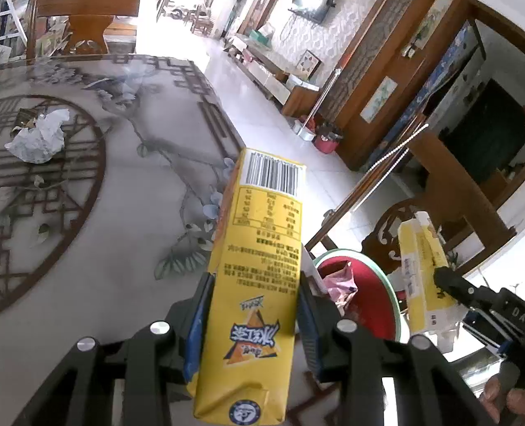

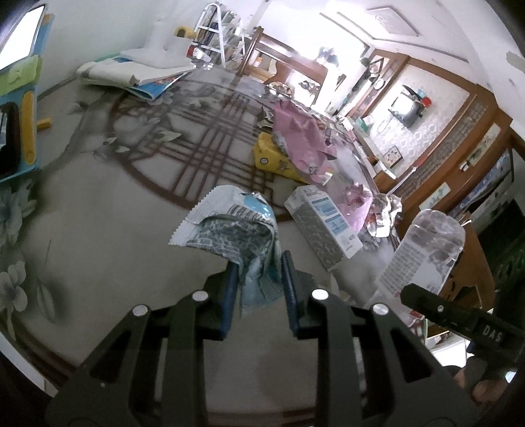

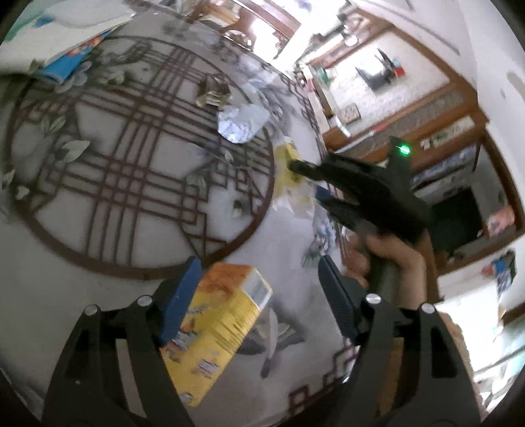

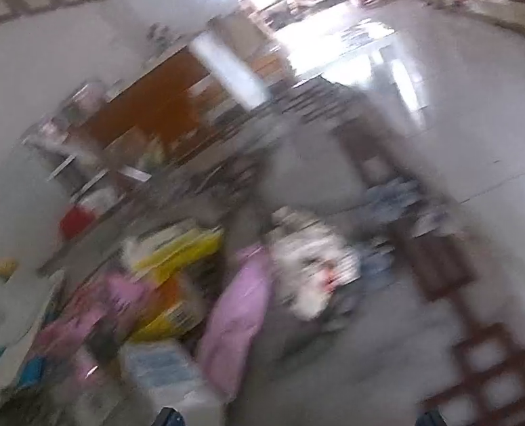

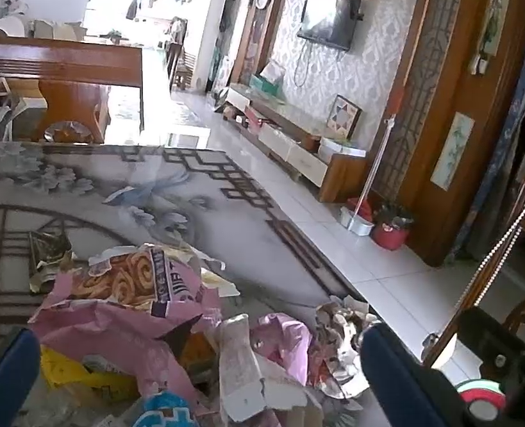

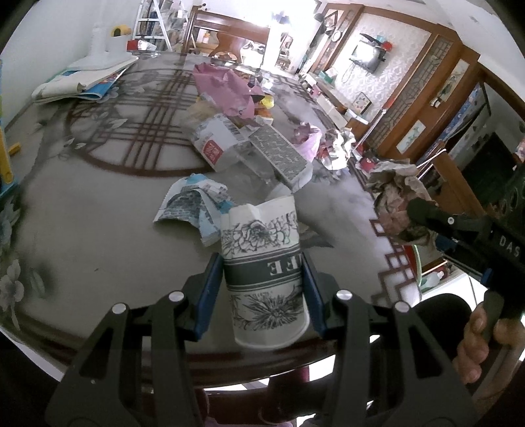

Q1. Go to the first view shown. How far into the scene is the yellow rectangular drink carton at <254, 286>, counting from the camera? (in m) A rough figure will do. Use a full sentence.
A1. The range from the camera to the yellow rectangular drink carton at <254, 286> is 0.08m.

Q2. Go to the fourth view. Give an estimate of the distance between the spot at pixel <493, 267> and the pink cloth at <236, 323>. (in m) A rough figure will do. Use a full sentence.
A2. The distance separating the spot at pixel <493, 267> and the pink cloth at <236, 323> is roughly 0.21m.

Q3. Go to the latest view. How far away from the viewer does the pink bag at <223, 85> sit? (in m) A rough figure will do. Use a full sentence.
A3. The pink bag at <223, 85> sits 0.24m from the camera.

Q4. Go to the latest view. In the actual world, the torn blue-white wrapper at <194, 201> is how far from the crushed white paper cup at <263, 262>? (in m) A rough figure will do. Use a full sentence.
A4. The distance from the torn blue-white wrapper at <194, 201> to the crushed white paper cup at <263, 262> is 0.11m.

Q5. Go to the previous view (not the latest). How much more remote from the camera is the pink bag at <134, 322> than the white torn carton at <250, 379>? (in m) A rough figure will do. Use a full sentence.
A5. The pink bag at <134, 322> sits deeper in the scene than the white torn carton at <250, 379>, by 0.04m.

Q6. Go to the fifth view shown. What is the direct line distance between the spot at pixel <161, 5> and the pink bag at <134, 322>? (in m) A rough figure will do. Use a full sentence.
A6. The spot at pixel <161, 5> and the pink bag at <134, 322> sit about 5.43m from each other.

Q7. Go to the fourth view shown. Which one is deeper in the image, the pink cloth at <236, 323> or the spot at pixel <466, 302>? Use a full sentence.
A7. As for the spot at pixel <466, 302> and the pink cloth at <236, 323>, the farther away is the pink cloth at <236, 323>.

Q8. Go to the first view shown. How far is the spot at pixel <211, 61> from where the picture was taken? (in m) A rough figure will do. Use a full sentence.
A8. The distance between the lens and the spot at pixel <211, 61> is 2.92m.

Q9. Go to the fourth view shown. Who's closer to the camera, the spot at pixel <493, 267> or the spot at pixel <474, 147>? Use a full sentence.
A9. Comparing how far the spot at pixel <493, 267> and the spot at pixel <474, 147> are from the camera, the nearer is the spot at pixel <493, 267>.

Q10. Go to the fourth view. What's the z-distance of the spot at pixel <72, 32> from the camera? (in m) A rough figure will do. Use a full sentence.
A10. The estimated depth of the spot at pixel <72, 32> from the camera is 2.03m.

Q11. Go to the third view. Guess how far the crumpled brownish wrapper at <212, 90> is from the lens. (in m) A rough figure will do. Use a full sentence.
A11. The crumpled brownish wrapper at <212, 90> is at a depth of 0.27m.

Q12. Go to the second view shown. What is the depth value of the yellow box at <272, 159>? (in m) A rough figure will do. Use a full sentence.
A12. Looking through the camera, the yellow box at <272, 159> is about 0.29m away.

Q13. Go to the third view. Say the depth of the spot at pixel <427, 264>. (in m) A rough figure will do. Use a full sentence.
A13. The spot at pixel <427, 264> lies at roughly 0.60m from the camera.

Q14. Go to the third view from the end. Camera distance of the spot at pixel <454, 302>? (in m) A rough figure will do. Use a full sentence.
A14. Looking through the camera, the spot at pixel <454, 302> is about 0.27m away.

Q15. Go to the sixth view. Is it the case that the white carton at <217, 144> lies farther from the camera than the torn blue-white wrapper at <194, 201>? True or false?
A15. True.

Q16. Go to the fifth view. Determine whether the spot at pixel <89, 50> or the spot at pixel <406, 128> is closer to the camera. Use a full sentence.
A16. Between the spot at pixel <89, 50> and the spot at pixel <406, 128>, the one closer to the camera is the spot at pixel <89, 50>.

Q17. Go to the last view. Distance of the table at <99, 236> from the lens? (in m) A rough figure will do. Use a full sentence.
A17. The distance from the camera to the table at <99, 236> comes out to 0.15m.

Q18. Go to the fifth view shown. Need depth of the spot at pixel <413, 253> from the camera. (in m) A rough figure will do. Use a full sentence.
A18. Relative to the camera, the spot at pixel <413, 253> sits at a depth of 2.51m.

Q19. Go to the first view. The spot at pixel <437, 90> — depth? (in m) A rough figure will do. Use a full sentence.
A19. The distance from the camera to the spot at pixel <437, 90> is 1.89m.

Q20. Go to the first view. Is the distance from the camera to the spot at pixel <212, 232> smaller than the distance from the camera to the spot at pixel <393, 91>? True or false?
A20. True.

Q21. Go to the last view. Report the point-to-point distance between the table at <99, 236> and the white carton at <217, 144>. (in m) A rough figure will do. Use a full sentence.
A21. As the crow flies, the table at <99, 236> to the white carton at <217, 144> is 0.16m.

